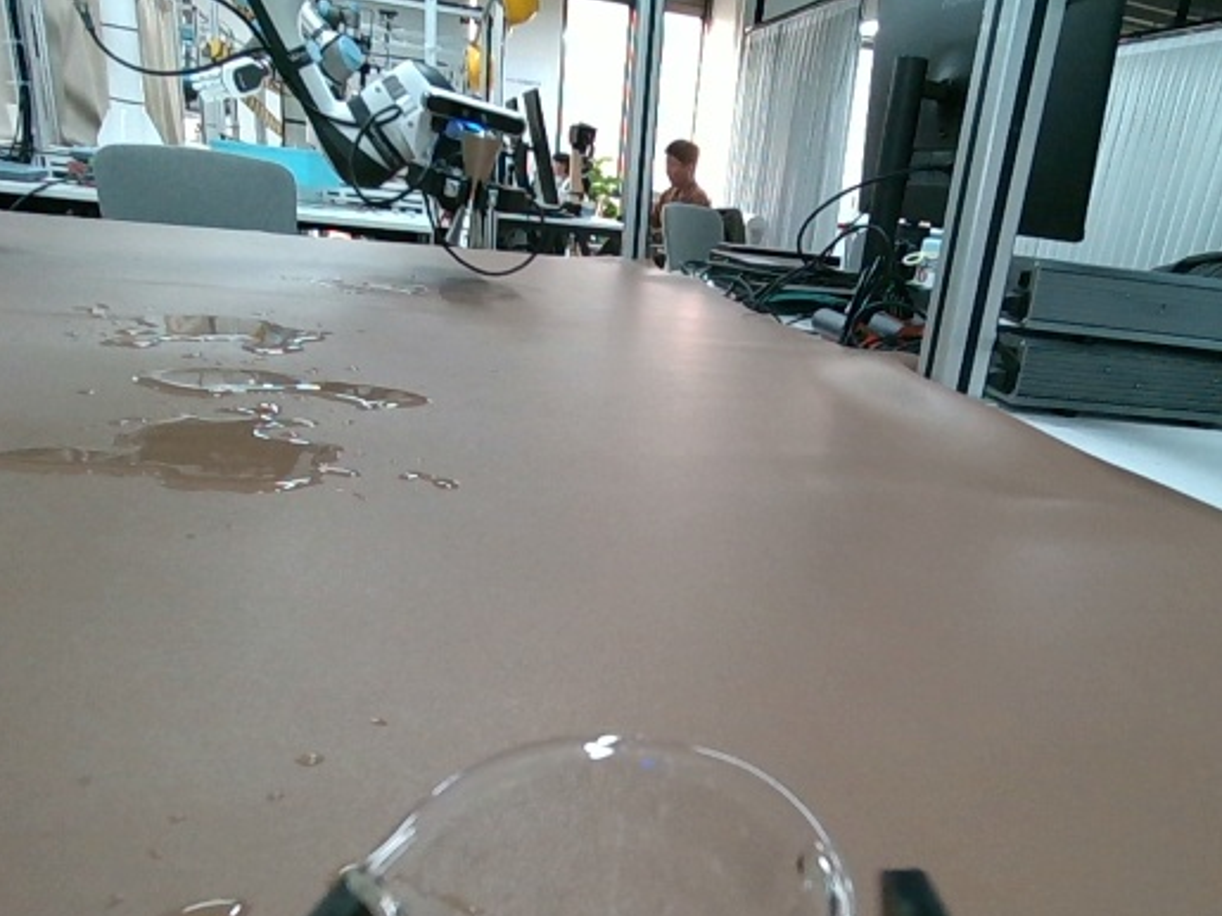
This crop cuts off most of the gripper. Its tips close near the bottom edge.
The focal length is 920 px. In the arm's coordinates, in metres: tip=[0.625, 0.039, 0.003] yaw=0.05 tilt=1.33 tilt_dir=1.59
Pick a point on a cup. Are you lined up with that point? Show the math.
Cup: pixel (615, 912)
Spot straight below the gripper: (637, 888)
Gap right in the picture ≈ -0.003 m
Gap up in the picture ≈ -0.005 m
Picture right, in the arm's axes = (cos(yaw), sin(yaw)) = (cos(0.05), sin(0.05)) = (0.999, 0.050)
Picture up, in the arm's axes = (-sin(yaw), cos(yaw)) = (-0.050, 0.999)
Move = gap right * picture right + gap up * picture up = -0.003 * (0.999, 0.050) + (-0.005) * (-0.050, 0.999) = (-0.003, -0.005) m
New position = tip + move = (0.625, 0.039) + (-0.003, -0.005) = (0.622, 0.034) m
Length of the move = sqrt((-0.003)^2 + (-0.005)^2) = 0.006 m
Lined up (within 0.02 m)? 0.006 < 0.02, so yes
